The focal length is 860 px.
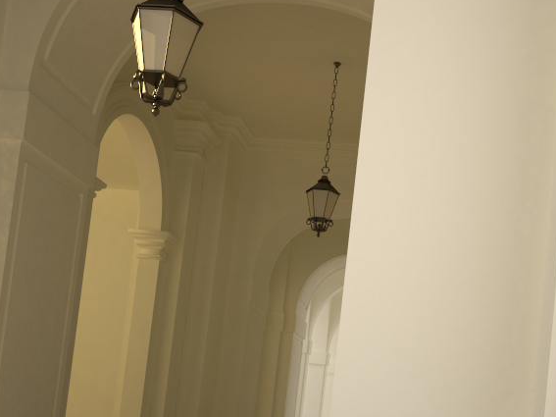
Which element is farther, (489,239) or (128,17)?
(128,17)

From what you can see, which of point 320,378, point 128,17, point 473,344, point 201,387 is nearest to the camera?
point 473,344

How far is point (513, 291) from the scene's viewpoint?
2.33 meters

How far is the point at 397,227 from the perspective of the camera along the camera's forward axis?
2443mm

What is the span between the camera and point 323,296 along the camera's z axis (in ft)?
84.0

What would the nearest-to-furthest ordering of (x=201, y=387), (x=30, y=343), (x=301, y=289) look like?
1. (x=30, y=343)
2. (x=201, y=387)
3. (x=301, y=289)

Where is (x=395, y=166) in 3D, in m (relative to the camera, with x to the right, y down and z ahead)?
(0.34, -0.12, 2.49)

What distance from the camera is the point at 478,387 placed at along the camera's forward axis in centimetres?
228

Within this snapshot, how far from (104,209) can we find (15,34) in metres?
14.0

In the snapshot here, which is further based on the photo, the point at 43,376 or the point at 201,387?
the point at 201,387

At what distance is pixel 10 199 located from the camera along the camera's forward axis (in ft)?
25.6

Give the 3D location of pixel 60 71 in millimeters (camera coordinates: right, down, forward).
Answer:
(-1997, -1226, 8536)

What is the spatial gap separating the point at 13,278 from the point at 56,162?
4.14 ft

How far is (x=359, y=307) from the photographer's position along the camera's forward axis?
7.89ft

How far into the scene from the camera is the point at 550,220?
90.5 inches

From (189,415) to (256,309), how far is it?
2.75m

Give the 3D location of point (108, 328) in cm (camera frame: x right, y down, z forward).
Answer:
(-413, 291, 2112)

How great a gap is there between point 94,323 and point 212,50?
33.3 feet

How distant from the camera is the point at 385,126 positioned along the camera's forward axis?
2530mm

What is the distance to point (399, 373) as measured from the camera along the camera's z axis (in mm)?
2331

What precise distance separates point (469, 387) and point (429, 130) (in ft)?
2.42

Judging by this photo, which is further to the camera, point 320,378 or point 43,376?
point 320,378

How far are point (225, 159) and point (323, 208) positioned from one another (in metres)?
3.85
